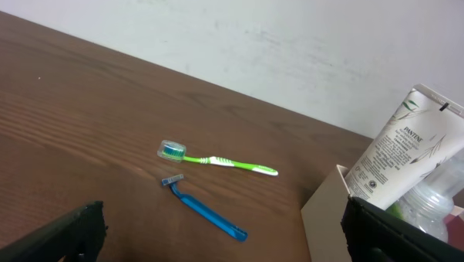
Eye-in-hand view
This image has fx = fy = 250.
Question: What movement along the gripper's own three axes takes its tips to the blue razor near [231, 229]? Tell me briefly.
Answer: 14 mm to the right, 159 mm down and 129 mm forward from the fingertips.

